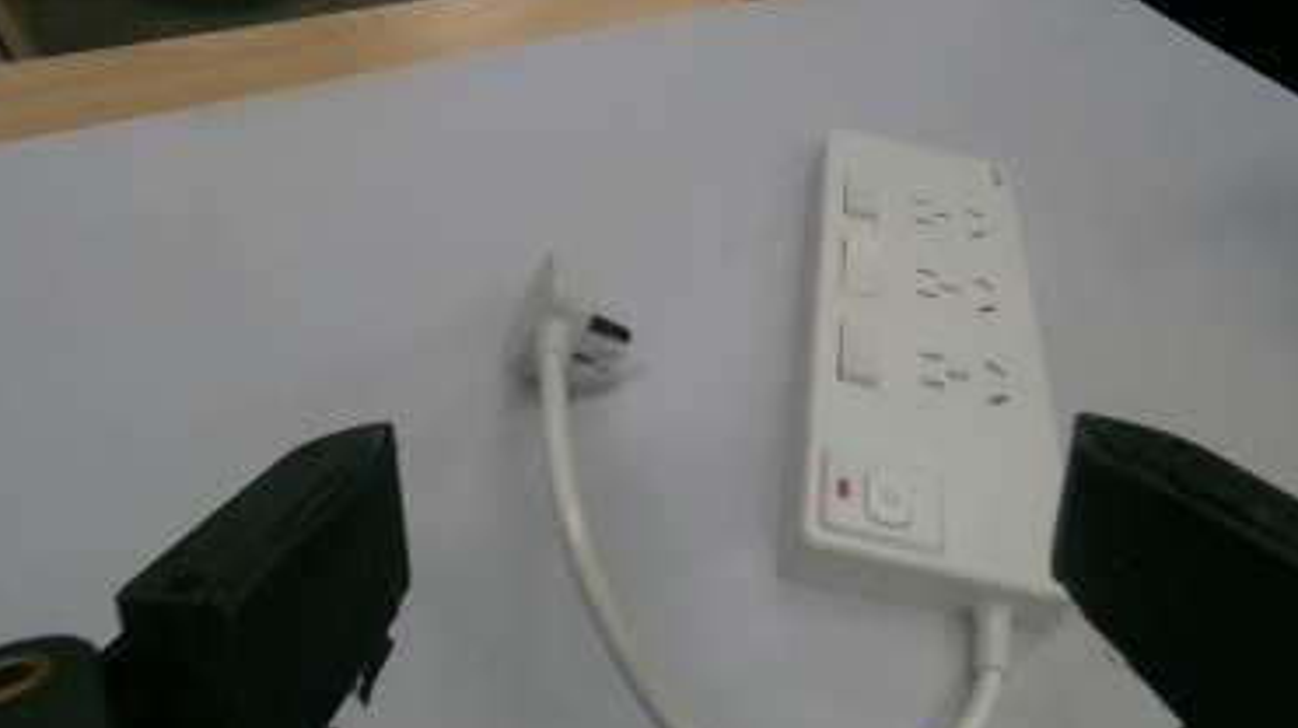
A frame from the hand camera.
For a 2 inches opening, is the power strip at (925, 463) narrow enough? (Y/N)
N
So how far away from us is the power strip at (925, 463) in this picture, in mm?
It's about 239 millimetres away.
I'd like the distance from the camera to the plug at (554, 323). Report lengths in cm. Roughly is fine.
I'd estimate 24 centimetres.
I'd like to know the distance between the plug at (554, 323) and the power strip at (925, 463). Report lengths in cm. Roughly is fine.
About 12 centimetres apart.
